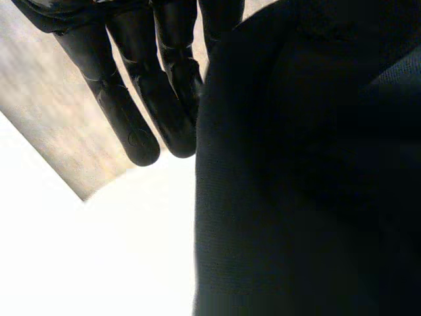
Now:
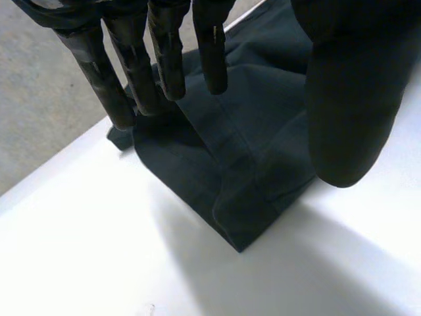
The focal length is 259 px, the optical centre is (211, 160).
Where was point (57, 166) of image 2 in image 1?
[162, 169]
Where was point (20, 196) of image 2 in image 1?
[124, 193]
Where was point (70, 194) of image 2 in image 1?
[176, 215]
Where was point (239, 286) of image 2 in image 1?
out of view
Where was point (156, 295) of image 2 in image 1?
out of view
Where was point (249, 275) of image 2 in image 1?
out of view
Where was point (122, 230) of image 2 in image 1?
out of view
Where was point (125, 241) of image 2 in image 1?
out of view
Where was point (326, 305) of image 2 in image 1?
out of view
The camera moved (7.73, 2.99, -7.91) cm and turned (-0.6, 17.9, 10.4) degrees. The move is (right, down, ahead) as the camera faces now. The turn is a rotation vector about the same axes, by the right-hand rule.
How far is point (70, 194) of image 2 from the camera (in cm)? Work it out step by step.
Match in image 1: (176, 215)
Lens distortion: small
Corrected for the turn = (176, 215) rotated by (0.6, -17.9, -10.4) degrees = (99, 231)
Disparity in y = 231 − 194 = 37 px
Pixels from centre = 231 − 160 = 71 px
Depth = (focal length × move down − pixels from centre × move ahead) ÷ disparity = (259 × 2.99 − 71 × (-7.91)) ÷ 37 = (774.41 − (-561.61)) ÷ 37 = 1336.02 ÷ 37 = 36.1 cm
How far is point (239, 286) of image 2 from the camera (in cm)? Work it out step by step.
Match in image 1: out of view, so can't triangulate
Depth by eye ≈ 14.7 cm
